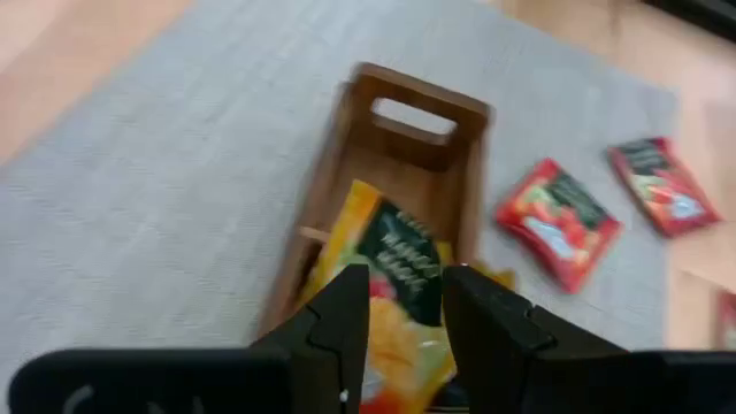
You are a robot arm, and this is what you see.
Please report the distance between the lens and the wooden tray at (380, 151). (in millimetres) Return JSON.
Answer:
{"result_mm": 212}
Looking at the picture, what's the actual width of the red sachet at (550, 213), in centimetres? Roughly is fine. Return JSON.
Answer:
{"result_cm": 6}
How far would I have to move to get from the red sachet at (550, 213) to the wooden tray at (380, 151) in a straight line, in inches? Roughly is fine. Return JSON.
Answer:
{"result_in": 5}
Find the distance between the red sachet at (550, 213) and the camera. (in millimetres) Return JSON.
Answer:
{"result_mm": 236}
